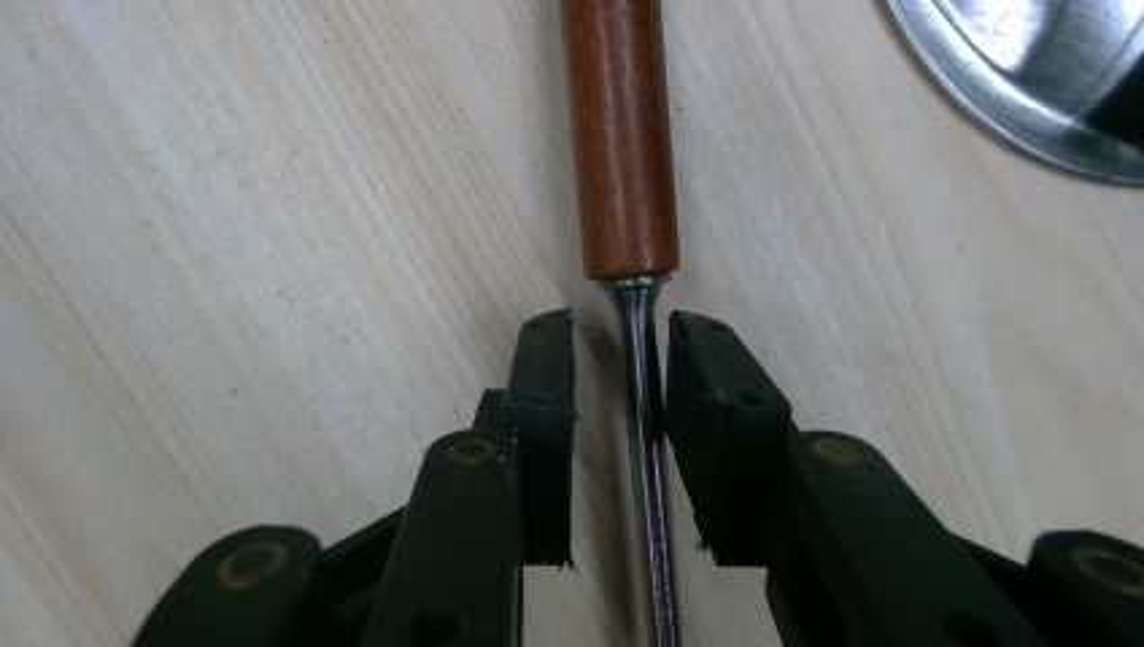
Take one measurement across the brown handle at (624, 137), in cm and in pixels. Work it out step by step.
Physical size ≈ 1.4 cm
Edges: (572, 141), (666, 134)
Apparent size = √((666 - 572)² + (141 - 134)²) = 94 px
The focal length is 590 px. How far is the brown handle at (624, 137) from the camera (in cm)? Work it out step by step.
Distance from the camera = focal length × physical size / apparent size = 590 × 1.4 / 94 = 8.8 cm
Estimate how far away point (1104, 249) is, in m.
0.127
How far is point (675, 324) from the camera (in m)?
0.092
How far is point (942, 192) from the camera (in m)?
0.123
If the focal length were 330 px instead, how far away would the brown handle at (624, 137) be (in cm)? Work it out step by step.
Distance from the camera = focal length × physical size / apparent size = 330 × 1.4 / 94 = 4.9 cm
